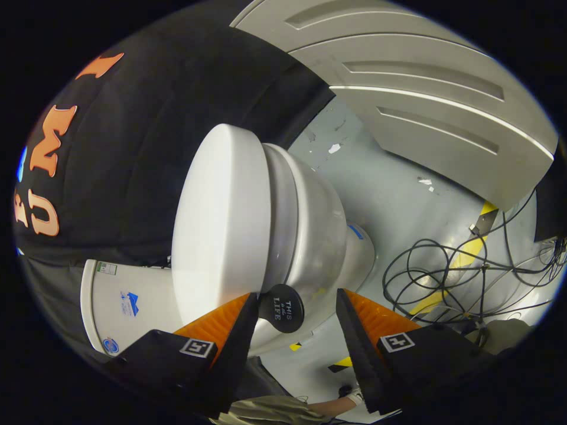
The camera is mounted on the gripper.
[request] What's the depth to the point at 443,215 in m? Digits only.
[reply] 0.371
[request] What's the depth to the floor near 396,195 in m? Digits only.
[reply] 0.485
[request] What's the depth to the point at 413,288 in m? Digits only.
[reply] 0.378
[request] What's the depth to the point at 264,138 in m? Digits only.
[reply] 0.869
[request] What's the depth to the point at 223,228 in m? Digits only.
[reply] 0.129
